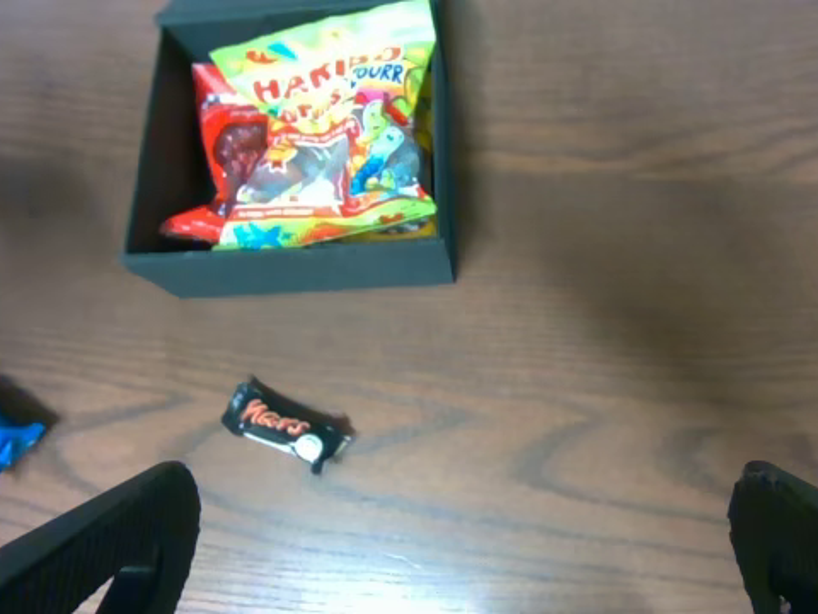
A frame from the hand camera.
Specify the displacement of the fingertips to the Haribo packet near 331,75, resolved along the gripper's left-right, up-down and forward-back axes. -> 8.4 cm left, 5.8 cm up and 30.7 cm forward
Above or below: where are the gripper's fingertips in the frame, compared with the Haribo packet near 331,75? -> below
